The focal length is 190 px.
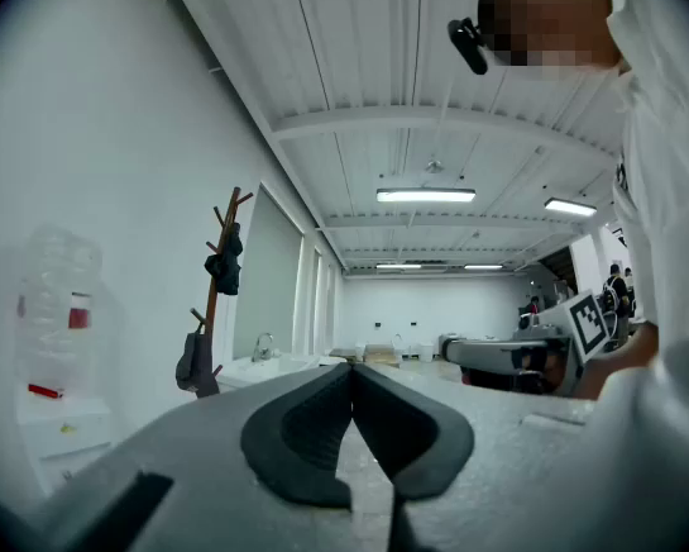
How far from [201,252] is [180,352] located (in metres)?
0.616

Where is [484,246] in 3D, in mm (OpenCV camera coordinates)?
(3460, -724, 4019)

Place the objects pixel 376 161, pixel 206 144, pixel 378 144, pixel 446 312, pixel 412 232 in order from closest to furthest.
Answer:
1. pixel 206 144
2. pixel 378 144
3. pixel 376 161
4. pixel 412 232
5. pixel 446 312

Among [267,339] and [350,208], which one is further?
[350,208]

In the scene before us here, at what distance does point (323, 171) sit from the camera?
2.160 metres

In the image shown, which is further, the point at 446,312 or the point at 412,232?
the point at 446,312

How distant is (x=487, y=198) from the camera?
233.2 centimetres

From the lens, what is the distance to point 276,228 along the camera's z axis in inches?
89.92

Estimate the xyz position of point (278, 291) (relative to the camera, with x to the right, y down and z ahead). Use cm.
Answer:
(-83.9, 20.3, 236.6)

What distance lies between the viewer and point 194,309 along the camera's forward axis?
55.3 centimetres

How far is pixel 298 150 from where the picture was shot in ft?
5.978

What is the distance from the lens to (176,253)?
0.871 meters

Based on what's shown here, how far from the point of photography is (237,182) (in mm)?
1332

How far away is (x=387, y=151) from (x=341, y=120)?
0.702m

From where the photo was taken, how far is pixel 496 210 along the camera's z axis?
8.537 feet

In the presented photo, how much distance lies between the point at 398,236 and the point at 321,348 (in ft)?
9.486

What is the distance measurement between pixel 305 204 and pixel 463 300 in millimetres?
4962

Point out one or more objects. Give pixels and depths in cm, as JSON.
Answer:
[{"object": "hanging umbrella", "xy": [192, 362], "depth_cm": 50.6}, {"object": "stand", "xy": [213, 307], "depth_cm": 63.1}]
